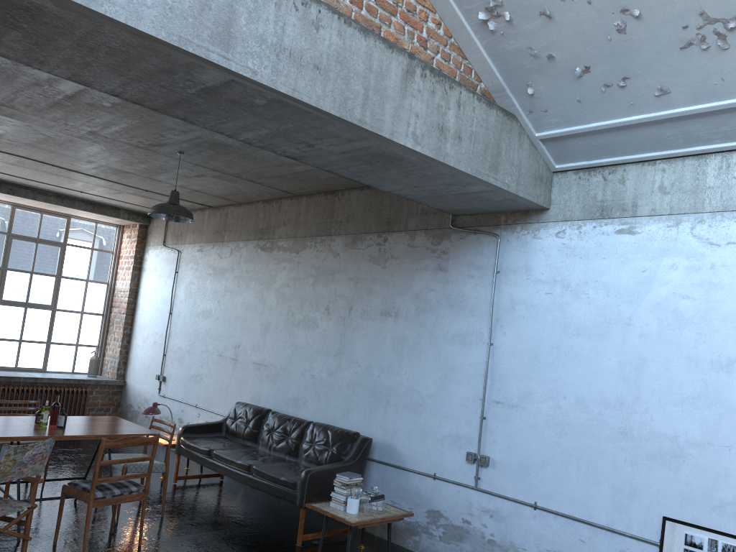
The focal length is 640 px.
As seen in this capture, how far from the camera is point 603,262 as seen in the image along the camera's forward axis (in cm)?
543

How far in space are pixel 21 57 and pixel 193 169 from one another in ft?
14.0

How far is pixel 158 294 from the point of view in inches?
439

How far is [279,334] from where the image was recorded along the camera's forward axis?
8.49m

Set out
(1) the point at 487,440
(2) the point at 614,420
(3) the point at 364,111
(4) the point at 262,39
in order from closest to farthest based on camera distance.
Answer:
1. (4) the point at 262,39
2. (3) the point at 364,111
3. (2) the point at 614,420
4. (1) the point at 487,440

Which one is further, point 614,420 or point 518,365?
point 518,365

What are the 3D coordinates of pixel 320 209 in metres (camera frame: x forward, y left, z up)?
(8.27, 0.61, 0.86)

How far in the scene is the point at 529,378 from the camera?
18.9 ft

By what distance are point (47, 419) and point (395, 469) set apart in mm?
3466

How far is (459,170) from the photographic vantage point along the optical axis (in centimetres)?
496

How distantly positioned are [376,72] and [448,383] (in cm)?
332

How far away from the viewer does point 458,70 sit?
5.08 m

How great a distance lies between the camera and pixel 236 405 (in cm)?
841

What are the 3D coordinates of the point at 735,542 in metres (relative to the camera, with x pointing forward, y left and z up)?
(4.42, -2.55, -1.85)

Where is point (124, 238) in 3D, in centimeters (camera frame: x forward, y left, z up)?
(1215, 464, 72)

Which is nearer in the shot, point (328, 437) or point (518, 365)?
point (518, 365)

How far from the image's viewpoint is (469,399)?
20.3 ft

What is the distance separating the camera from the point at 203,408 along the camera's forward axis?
9.52 meters

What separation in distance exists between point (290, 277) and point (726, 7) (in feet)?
19.2

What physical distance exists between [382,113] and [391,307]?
10.3 feet

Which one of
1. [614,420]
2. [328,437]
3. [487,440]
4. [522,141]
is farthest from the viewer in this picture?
[328,437]

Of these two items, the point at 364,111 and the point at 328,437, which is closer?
the point at 364,111

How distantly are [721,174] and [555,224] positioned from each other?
4.60 ft
